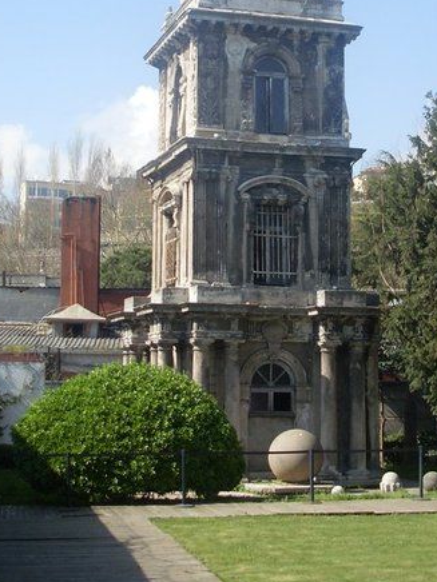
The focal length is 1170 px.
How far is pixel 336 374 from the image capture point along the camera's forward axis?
33996 millimetres

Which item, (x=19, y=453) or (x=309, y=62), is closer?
(x=19, y=453)

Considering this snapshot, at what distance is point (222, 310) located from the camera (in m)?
32.9

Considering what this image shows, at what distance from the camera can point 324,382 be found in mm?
33741

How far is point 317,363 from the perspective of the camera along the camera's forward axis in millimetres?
34147

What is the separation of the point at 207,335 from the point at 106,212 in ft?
136

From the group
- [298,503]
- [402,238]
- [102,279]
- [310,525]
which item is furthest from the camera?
[102,279]

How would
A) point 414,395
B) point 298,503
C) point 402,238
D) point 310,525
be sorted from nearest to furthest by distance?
1. point 310,525
2. point 298,503
3. point 402,238
4. point 414,395

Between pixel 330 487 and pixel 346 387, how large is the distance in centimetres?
463

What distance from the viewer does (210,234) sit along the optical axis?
3384cm

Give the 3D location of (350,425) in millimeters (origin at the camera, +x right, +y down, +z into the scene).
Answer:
(3809, 3850, 33808)

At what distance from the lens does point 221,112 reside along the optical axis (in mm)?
34280

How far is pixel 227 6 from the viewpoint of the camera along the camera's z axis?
3450 cm

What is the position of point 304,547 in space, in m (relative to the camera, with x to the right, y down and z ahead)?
(1.23, 3.67, 16.96)

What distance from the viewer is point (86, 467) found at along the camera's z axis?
2345 cm

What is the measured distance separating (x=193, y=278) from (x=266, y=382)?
373 cm

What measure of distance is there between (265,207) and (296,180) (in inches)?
47.7

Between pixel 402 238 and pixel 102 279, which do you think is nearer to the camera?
pixel 402 238

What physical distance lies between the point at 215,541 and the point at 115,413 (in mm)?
6629

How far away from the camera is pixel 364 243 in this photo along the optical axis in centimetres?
3960

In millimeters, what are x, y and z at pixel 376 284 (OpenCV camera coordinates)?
(5201, -197, 38416)

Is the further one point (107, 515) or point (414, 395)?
point (414, 395)

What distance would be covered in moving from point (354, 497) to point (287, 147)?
12.3 m
